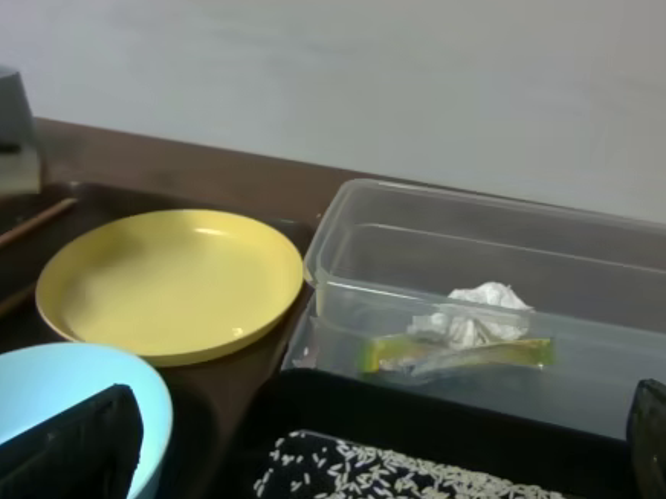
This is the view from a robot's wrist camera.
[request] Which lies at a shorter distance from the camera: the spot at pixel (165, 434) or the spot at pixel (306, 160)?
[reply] the spot at pixel (165, 434)
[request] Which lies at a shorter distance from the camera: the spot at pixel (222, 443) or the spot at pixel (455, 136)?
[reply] the spot at pixel (222, 443)
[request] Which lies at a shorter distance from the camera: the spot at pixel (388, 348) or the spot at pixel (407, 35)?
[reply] the spot at pixel (388, 348)
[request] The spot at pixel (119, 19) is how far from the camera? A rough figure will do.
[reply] 60 cm
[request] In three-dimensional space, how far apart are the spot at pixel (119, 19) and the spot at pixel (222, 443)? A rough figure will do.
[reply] 53 cm
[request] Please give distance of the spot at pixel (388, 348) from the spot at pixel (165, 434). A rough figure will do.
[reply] 13 cm
